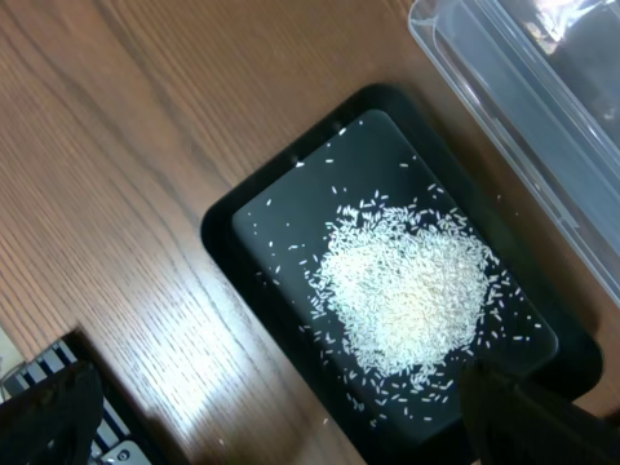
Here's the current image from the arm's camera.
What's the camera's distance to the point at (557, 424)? 7.5 cm.
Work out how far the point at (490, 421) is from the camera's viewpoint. 9.6 cm.
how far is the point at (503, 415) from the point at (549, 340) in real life 30.8 cm.
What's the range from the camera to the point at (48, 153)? 36.2 cm.
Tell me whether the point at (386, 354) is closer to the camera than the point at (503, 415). Nope.
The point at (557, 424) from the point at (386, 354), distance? 29.0 cm.
